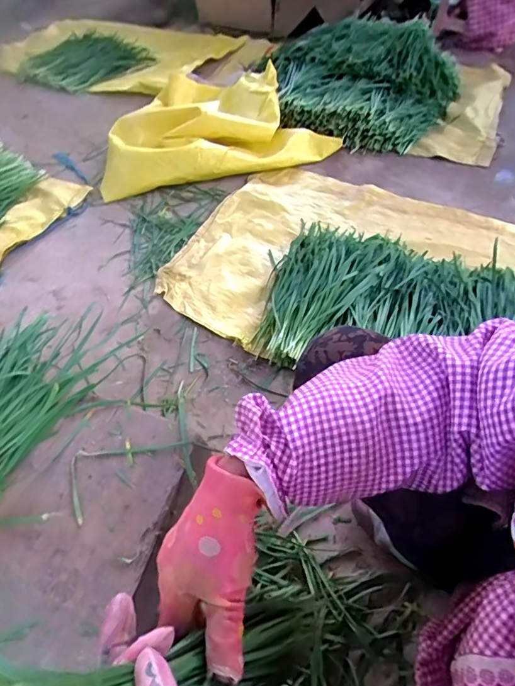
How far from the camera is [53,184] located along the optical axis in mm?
1222

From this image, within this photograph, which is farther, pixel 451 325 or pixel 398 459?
pixel 451 325

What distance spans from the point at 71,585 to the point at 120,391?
41.4 centimetres

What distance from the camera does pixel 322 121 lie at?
1.23 metres

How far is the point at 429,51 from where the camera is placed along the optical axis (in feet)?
4.09

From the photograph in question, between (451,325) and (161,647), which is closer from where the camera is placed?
(161,647)

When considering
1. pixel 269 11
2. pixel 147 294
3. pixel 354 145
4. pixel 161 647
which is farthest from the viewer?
pixel 269 11

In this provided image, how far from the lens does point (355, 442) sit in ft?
1.09

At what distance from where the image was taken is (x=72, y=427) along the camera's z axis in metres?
0.57

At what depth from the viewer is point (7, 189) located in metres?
1.25

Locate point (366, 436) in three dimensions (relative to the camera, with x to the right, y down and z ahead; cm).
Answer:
(8.3, 7.1, 33.3)

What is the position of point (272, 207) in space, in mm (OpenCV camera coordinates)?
(37, -343, 1100)

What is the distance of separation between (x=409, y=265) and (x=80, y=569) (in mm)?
800

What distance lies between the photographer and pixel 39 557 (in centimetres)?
48.6

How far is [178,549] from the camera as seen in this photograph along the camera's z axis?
0.31 m

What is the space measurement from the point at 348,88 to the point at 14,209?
0.98m

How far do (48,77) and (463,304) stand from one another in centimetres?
159.3

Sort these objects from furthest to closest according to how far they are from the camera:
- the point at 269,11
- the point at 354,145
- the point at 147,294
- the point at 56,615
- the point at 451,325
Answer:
the point at 269,11 > the point at 354,145 > the point at 147,294 > the point at 451,325 > the point at 56,615

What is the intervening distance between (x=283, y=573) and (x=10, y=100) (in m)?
1.77

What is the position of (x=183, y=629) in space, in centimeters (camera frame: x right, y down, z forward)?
(-5.1, 19.8, 30.1)

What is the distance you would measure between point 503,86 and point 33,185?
4.820 feet

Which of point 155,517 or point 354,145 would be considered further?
point 354,145

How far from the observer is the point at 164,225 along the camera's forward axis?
110.8cm
